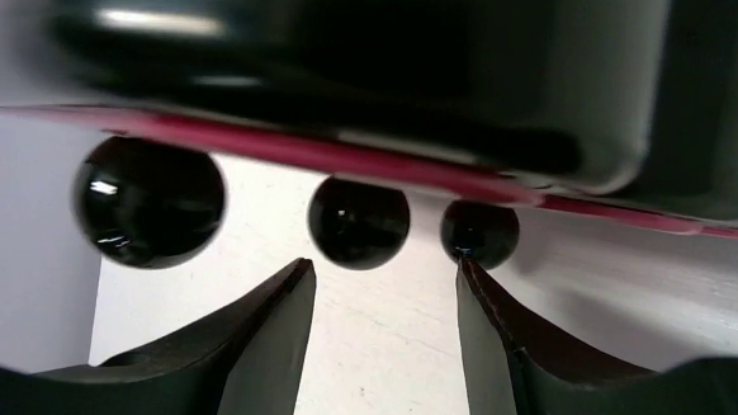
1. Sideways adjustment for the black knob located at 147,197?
left: 0.045 m
